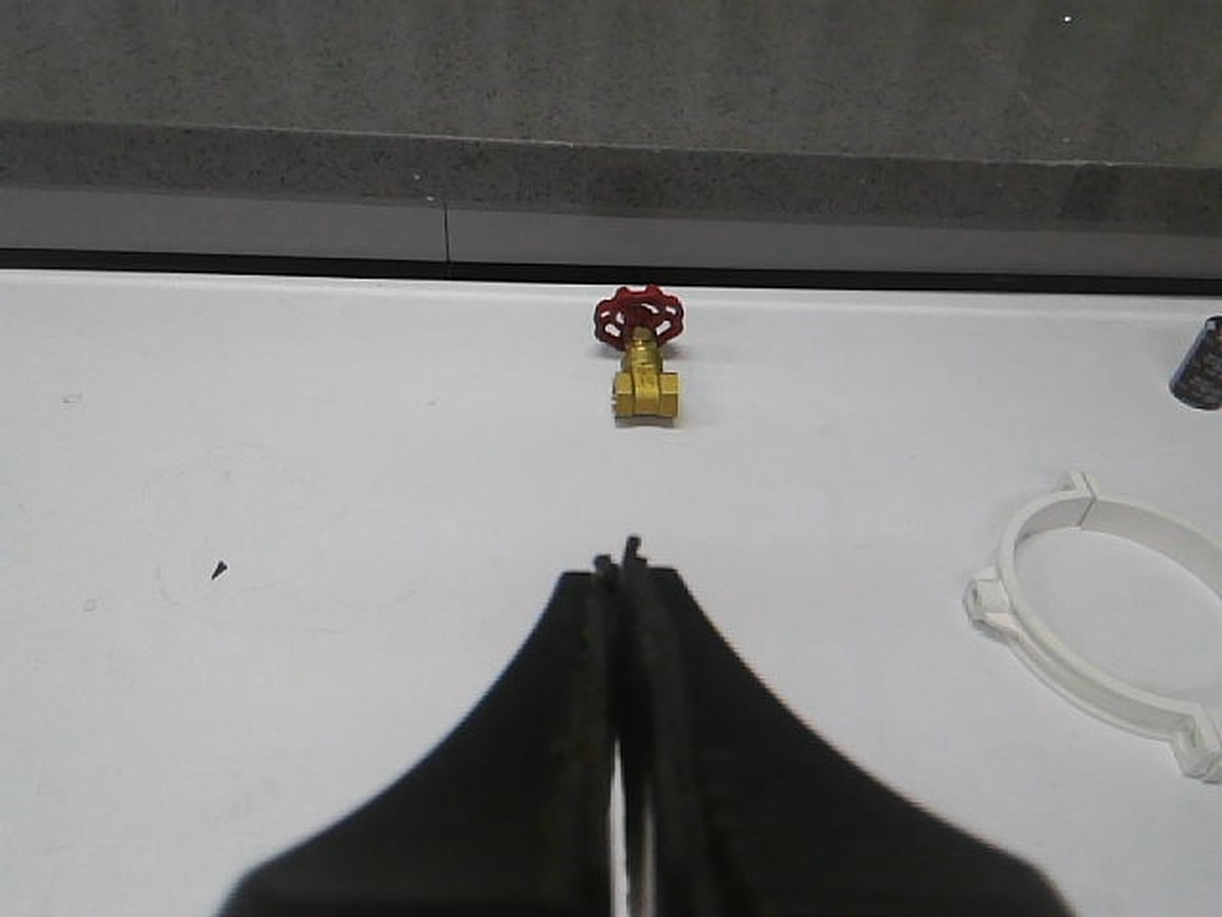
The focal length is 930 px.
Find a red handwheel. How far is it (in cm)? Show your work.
Position in the image: (631, 310)
Edge pixels: (594, 320), (682, 313)
Apparent size = sqrt((682 - 594)^2 + (320 - 313)^2) = 88 px
True size ≈ 5.0 cm
Distance from the camera = focal length * true size / apparent size = 930 * 5.0 / 88 = 52.8 cm
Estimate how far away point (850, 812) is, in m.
0.067
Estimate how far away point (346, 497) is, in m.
0.454
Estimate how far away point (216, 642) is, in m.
0.389
